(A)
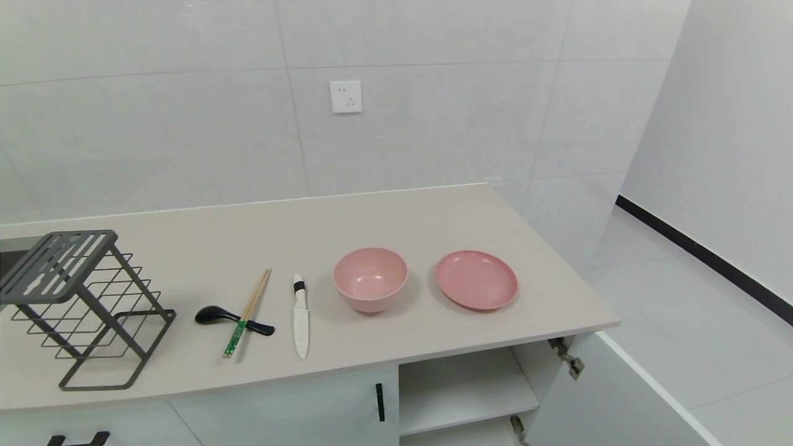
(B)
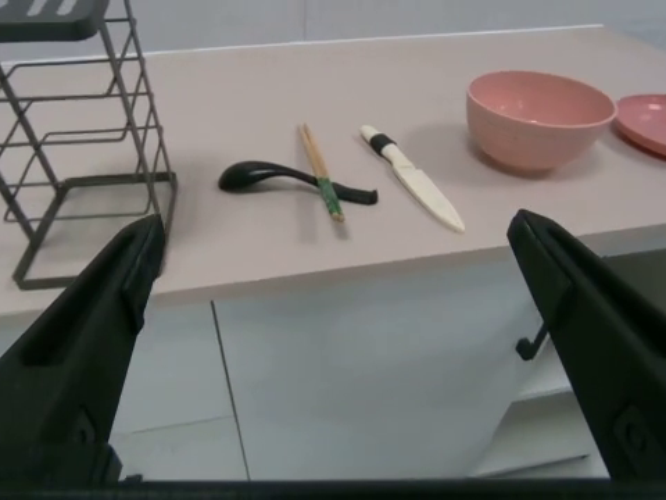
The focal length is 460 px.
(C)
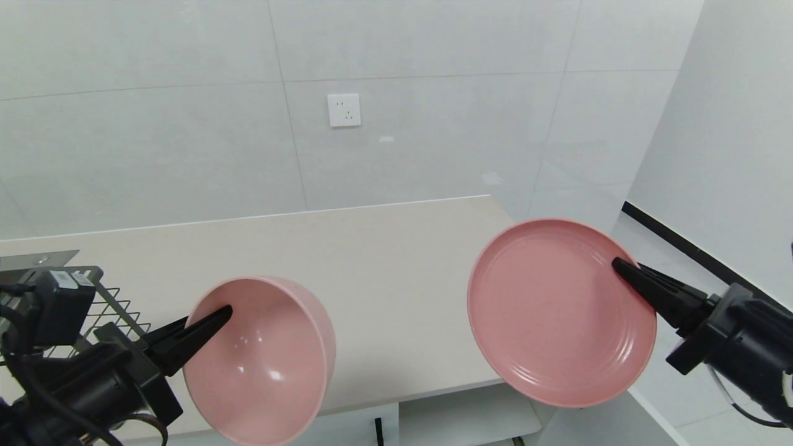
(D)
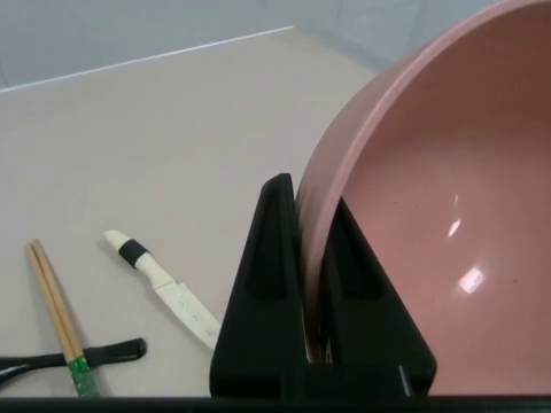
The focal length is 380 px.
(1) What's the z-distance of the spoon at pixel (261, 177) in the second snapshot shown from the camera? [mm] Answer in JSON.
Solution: {"estimate_mm": 462}
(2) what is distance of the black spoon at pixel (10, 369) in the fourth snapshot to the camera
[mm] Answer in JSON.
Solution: {"estimate_mm": 304}
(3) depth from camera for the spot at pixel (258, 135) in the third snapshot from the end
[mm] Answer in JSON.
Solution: {"estimate_mm": 568}
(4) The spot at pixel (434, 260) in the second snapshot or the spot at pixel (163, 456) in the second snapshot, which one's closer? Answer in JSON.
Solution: {"estimate": "spot at pixel (434, 260) in the second snapshot"}
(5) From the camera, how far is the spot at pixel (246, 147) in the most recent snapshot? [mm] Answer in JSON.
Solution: {"estimate_mm": 586}
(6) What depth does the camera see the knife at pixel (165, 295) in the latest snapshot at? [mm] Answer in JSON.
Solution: {"estimate_mm": 380}
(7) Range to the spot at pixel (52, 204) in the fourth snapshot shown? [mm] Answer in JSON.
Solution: {"estimate_mm": 458}
